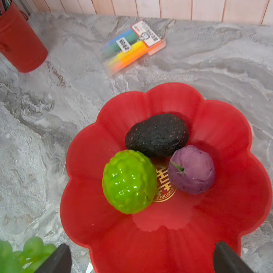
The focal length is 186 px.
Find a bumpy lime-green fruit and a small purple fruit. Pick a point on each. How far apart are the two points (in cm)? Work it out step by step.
Bumpy lime-green fruit: pixel (128, 181), depth ≈ 21.5 cm
Small purple fruit: pixel (192, 169), depth ≈ 21.9 cm
Offset in the image plane ≈ 7.6 cm
Depth offset = 21.9 − 21.5 = 0.4 cm
Distance = √(offset in the image plane² + depth offset²) = √(7.6² + 0.4²) = 7.6 cm
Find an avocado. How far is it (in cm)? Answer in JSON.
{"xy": [157, 135], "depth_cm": 25.2}
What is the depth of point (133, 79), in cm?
38.2
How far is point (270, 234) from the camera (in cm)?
22.2
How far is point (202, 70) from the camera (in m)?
0.350
